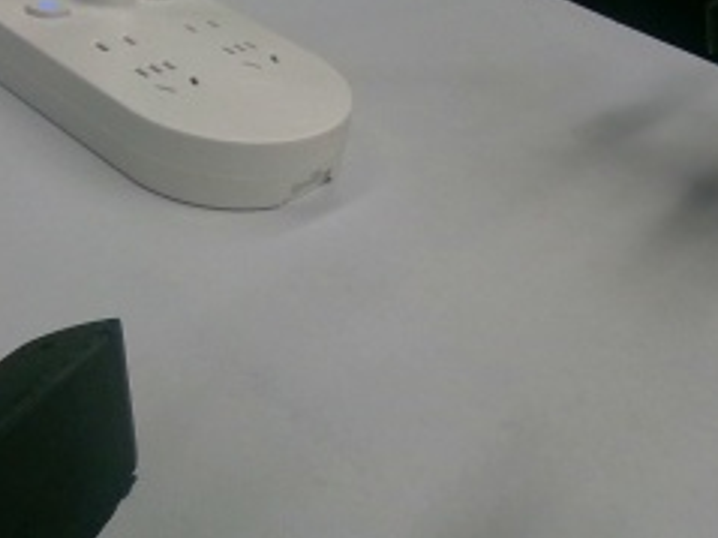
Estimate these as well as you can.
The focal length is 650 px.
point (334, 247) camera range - 24.6 cm
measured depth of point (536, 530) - 17.2 cm
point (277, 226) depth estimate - 24.9 cm
